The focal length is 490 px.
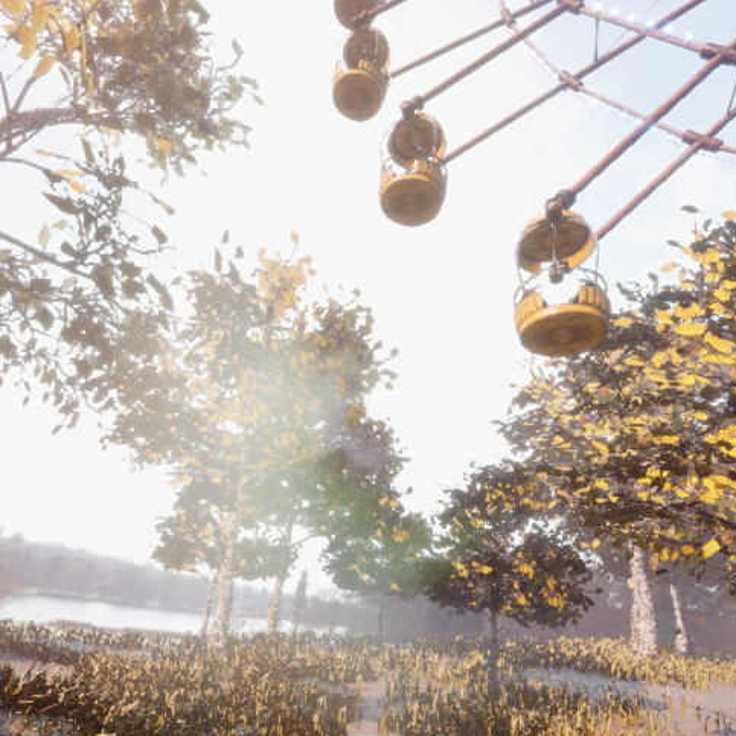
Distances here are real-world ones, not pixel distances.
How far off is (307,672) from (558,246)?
1060 inches

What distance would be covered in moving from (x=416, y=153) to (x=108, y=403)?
28648mm

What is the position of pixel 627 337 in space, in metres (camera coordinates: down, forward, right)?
(-1.14, 20.33, 10.51)

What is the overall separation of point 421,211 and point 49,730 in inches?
681

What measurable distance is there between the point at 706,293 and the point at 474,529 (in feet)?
50.1

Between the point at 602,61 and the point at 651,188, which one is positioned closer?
the point at 651,188

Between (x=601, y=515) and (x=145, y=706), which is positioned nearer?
(x=145, y=706)

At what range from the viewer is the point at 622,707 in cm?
2328

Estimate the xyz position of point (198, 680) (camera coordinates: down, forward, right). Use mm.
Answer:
(15216, 22400, -8230)

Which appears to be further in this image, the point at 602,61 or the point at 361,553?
the point at 361,553

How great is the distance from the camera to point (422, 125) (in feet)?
45.3

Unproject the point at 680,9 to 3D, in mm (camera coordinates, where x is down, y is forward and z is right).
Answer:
(-9647, 14252, 8456)

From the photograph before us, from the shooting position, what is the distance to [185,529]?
119ft

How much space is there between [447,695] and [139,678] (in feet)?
47.4

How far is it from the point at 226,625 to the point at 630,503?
27276 mm

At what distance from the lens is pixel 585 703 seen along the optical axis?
22953mm

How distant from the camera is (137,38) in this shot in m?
21.3

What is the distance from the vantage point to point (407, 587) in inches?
1331

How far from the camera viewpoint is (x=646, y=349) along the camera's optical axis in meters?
51.4

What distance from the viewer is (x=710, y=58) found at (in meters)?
10.5

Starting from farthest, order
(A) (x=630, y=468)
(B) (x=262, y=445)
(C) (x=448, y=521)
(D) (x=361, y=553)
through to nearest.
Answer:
(B) (x=262, y=445) > (D) (x=361, y=553) > (C) (x=448, y=521) > (A) (x=630, y=468)

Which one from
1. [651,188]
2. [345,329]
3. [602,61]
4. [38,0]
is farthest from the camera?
[345,329]

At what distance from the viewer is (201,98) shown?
77.7 ft
